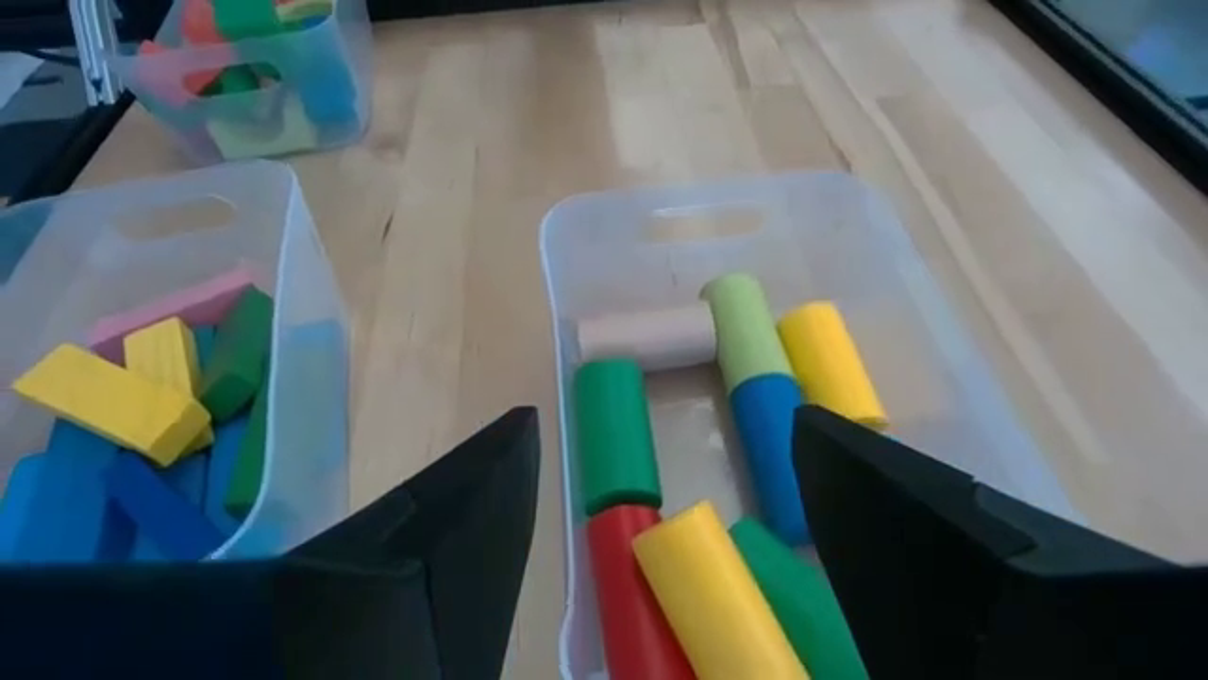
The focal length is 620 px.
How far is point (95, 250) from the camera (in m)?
0.291
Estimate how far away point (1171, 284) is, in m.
0.316
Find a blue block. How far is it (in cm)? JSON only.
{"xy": [765, 399], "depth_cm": 24.7}
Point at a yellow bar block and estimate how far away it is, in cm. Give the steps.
Location: (737, 645)
Edge pixels: (677, 632), (757, 587)
Size in pixels = √((757 - 677)² + (632 - 587)²) = 92 px
Physical size ≈ 2.8 cm
Depth = focal length × physical size / size in pixels = 620 × 2.8 / 92 = 18.9 cm
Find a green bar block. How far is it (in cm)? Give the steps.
Location: (618, 465)
Edge pixels: (576, 440), (651, 431)
Size in pixels = √((651 - 576)² + (440 - 431)²) = 76 px
Physical size ≈ 3.0 cm
Depth = focal length × physical size / size in pixels = 620 × 3.0 / 76 = 24.5 cm
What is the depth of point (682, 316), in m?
0.277
